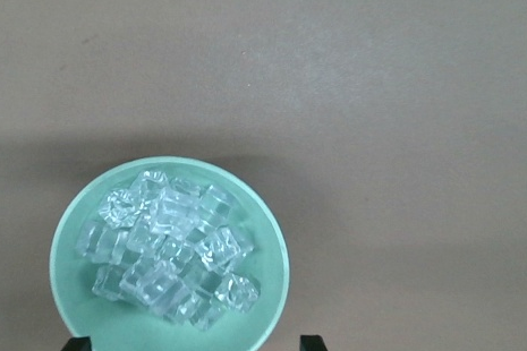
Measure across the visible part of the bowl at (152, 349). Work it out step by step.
Actual span: about 13.6 cm
Edges: (50, 270), (288, 270)
Span in the image = 288 - 50 = 238 px
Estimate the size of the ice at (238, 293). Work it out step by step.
Actual span: about 2.4 cm
Edges: (221, 284), (254, 302)
Span in the image = sqrt((254 - 221)^2 + (302 - 284)^2) = 38 px
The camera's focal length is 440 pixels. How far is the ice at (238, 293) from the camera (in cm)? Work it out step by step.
Distance from the camera = focal length * actual span / span in the image = 440 * 2.4 / 38 = 27.8 cm
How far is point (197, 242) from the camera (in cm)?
27.5
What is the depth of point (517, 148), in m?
0.285
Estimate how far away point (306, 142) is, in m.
0.285
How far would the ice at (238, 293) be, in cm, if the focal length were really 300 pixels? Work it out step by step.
Distance from the camera = focal length * actual span / span in the image = 300 * 2.4 / 38 = 18.9 cm
